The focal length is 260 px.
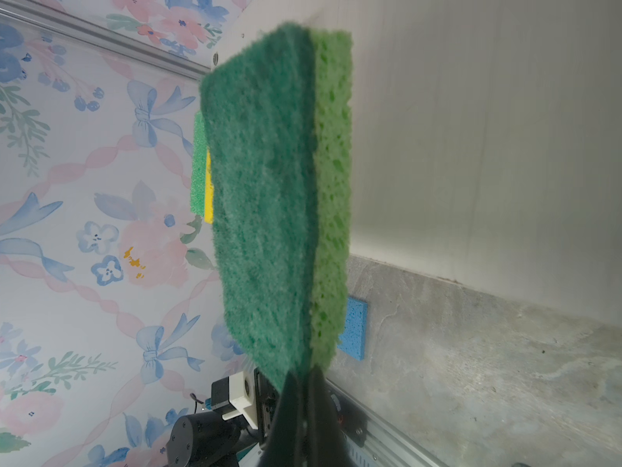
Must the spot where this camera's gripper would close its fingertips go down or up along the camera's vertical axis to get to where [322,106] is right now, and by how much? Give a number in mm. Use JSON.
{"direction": "up", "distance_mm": 83}

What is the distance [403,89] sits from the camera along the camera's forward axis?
126 mm

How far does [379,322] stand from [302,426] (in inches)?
20.72

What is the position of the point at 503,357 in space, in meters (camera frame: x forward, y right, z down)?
(0.387, 0.280, 0.170)

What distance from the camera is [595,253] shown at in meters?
0.078

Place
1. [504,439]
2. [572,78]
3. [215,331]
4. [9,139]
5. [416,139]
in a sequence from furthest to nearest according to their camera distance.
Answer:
[215,331] > [9,139] > [504,439] > [416,139] > [572,78]

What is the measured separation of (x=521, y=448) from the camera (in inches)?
14.62

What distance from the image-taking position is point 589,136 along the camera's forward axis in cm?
7.9

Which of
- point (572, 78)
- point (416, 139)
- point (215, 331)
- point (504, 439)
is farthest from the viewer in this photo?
point (215, 331)

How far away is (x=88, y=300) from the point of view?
1.848 feet

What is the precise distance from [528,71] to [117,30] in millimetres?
762

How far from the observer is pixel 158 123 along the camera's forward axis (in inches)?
25.30

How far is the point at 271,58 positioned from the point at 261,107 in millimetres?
13

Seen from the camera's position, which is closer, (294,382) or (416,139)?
(294,382)

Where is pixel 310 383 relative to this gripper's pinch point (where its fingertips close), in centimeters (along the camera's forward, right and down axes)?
(-1.3, 0.3, -0.7)

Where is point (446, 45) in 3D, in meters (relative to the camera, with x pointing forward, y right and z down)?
(0.111, 0.056, -0.074)

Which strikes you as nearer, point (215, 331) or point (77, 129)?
point (77, 129)

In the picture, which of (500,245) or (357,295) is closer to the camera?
(500,245)

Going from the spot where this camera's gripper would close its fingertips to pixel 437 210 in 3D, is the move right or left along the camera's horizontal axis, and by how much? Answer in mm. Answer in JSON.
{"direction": "right", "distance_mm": 57}

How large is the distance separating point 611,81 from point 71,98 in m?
0.782

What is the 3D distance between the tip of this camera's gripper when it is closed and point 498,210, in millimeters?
92

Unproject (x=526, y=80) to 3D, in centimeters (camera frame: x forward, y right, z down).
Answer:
(9.0, 7.3, -4.9)

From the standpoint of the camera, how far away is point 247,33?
0.256 m

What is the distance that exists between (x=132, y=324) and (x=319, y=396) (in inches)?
28.13

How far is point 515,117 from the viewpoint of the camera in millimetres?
93

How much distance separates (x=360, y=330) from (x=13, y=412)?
71.6cm

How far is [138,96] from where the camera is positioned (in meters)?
0.613
